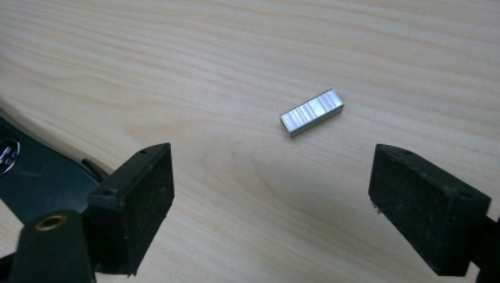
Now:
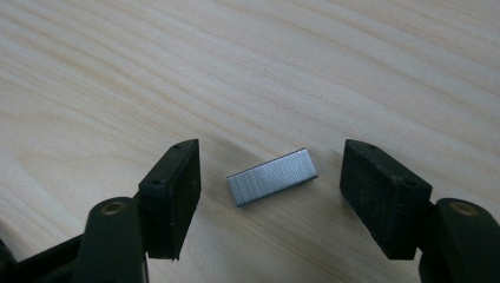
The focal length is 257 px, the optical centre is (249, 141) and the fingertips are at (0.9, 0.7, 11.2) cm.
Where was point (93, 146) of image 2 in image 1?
[180, 116]
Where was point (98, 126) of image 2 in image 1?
[182, 103]
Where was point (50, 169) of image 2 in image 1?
[151, 136]
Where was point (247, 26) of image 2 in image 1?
[277, 23]
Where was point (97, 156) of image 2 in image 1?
[183, 122]
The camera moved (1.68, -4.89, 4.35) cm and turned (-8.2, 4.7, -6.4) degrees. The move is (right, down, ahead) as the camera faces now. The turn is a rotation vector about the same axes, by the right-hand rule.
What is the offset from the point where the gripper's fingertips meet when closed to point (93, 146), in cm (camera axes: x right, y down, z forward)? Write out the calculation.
Same point in image 1: (180, 116)
Lens distortion: small
Corrected for the turn = (180, 116) rotated by (8.2, -4.7, 6.4) degrees = (160, 68)
Disparity in y = 68 - 146 = -78 px
Pixels from centre = 68 - 141 = -73 px
Depth = (focal length * move down - pixels from centre * move ahead) / disparity = (257 * (-4.89) - (-73) * 4.35) / (-78) = (-1256.73 - (-317.55)) / (-78) = -939.18 / (-78) = 12.0 cm
Right of the camera = (x - centre x) * depth / focal length = (93 - 249) * 12.0 / 257 = -7.3 cm
Down from the camera = (y - centre y) * depth / focal length = (146 - 141) * 12.0 / 257 = 0.2 cm
From the fingertips = (right, down, depth) - fingertips = (-7.3, 0.2, 12.0) - (0.9, 0.7, 11.2) = (-8.2, -0.5, 0.8) cm
Would the fingertips close on that exact spot? no
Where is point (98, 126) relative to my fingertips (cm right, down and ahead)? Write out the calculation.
Same point in image 1: (182, 103)
Lens distortion: small
Corrected for the turn = (182, 103) rotated by (8.2, -4.7, 6.4) degrees = (163, 54)
Disparity in y = 54 - 126 = -72 px
Pixels from centre = 54 - 141 = -87 px
Depth = (focal length * move down - pixels from centre * move ahead) / disparity = (257 * (-4.89) - (-87) * 4.35) / (-72) = (-1256.73 - (-378.45)) / (-72) = -878.28 / (-72) = 12.2 cm
Right of the camera = (x - centre x) * depth / focal length = (98 - 249) * 12.2 / 257 = -7.2 cm
Down from the camera = (y - centre y) * depth / focal length = (126 - 141) * 12.2 / 257 = -0.7 cm
From the fingertips = (right, down, depth) - fingertips = (-7.2, -0.7, 12.2) - (0.9, 0.7, 11.2) = (-8.1, -1.4, 1.0) cm
Would the fingertips close on that exact spot? no
